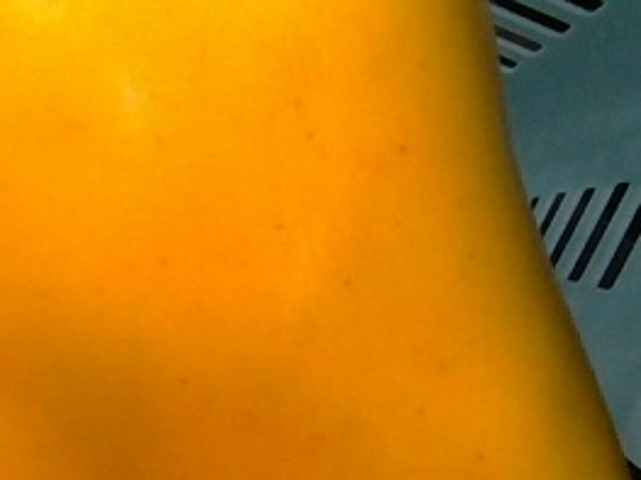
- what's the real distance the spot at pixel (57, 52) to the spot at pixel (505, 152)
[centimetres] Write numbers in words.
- Three centimetres
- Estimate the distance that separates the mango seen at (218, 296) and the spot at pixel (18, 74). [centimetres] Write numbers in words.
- Two centimetres
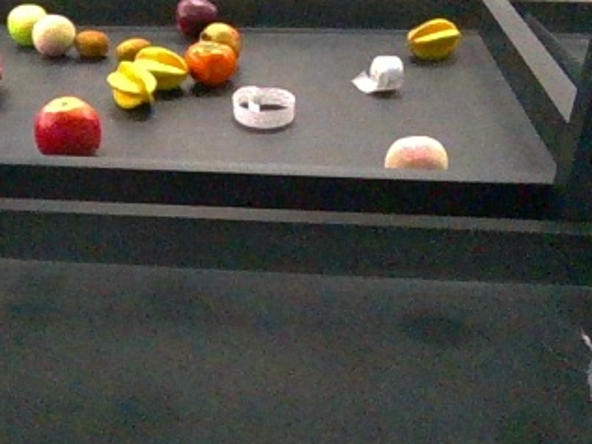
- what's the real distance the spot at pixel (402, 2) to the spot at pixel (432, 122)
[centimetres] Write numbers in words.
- Forty-five centimetres
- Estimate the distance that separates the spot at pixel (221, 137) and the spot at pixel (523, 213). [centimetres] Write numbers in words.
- Forty-five centimetres
